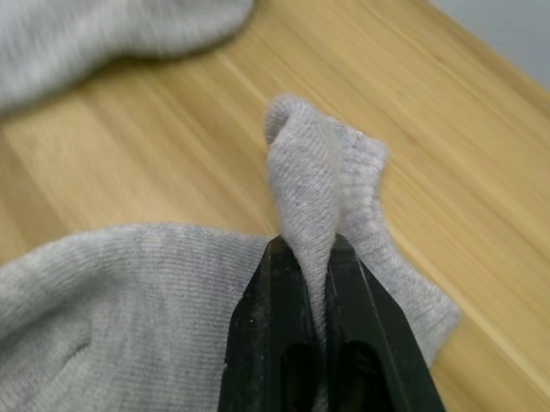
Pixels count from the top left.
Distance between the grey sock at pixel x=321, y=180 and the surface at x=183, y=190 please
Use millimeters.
65 mm
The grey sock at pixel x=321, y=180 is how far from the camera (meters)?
0.081 m
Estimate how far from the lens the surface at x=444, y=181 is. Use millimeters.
148 mm
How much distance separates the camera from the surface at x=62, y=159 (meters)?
0.128 m
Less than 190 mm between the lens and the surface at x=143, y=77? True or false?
true
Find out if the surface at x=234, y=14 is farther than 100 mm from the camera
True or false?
true
